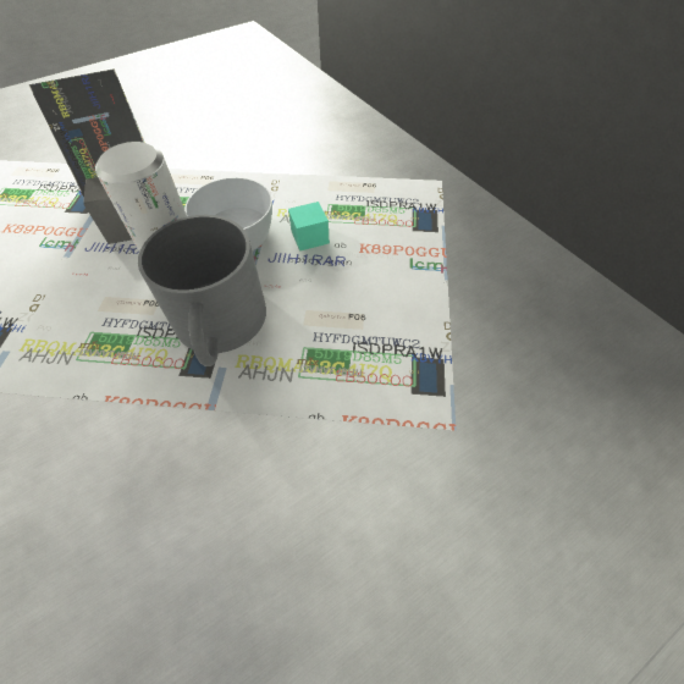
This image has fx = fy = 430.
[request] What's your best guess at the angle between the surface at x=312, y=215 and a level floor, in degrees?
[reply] 0
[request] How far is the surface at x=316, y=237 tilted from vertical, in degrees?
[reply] 0
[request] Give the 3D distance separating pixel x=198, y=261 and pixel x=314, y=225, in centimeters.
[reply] 12
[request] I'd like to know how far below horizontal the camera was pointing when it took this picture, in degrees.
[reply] 56
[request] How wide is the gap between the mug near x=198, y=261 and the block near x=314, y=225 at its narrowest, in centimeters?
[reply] 7
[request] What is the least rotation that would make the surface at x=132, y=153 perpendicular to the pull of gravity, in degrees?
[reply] 0
